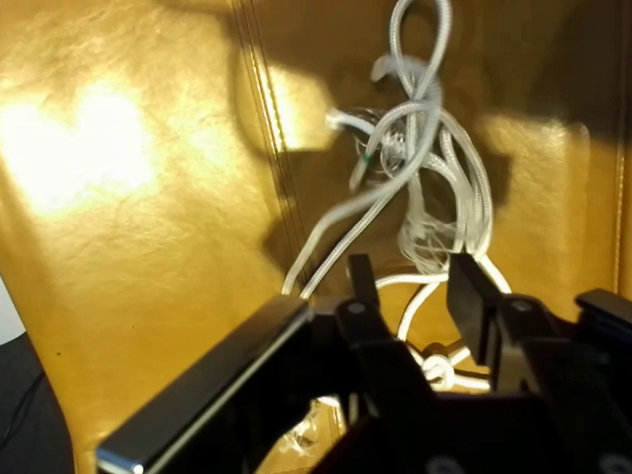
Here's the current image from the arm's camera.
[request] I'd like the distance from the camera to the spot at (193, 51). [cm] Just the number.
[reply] 31.0
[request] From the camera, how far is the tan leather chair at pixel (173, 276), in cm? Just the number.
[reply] 35.5
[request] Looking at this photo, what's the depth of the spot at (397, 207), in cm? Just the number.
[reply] 32.7
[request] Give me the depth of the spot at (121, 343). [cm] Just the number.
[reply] 36.9
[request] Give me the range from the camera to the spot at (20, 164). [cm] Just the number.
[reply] 33.3
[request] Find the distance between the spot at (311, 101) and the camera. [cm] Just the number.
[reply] 31.3
